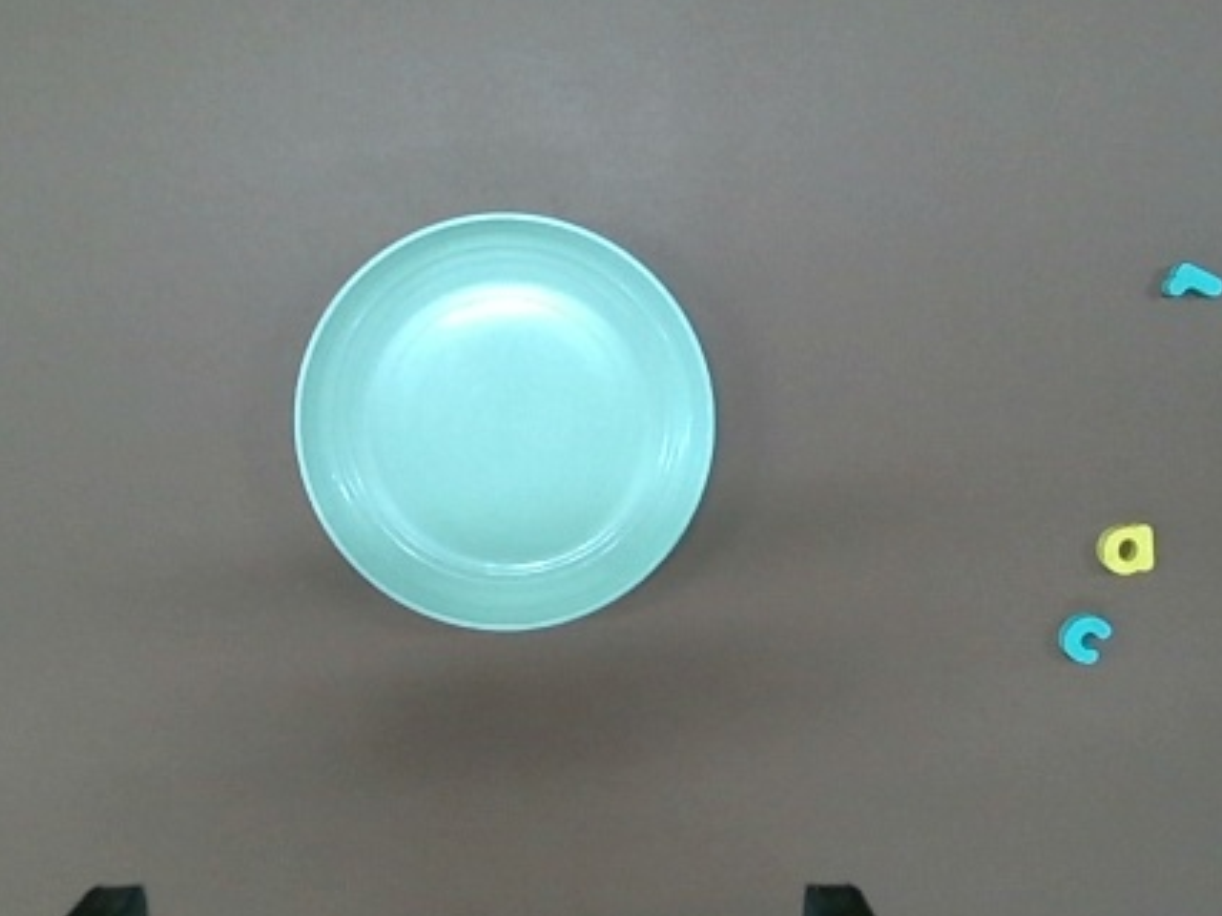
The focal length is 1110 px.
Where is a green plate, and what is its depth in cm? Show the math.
Pixel: (505, 425)
Edges: (293, 422), (714, 422)
Size in pixels = 714 - 293 = 421 px
Actual size: about 19.8 cm
Depth = focal length * actual size / size in pixels = 1110 * 19.8 / 421 = 52.2 cm
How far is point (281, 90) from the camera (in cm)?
52.1
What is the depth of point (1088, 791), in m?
0.582
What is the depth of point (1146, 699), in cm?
57.4
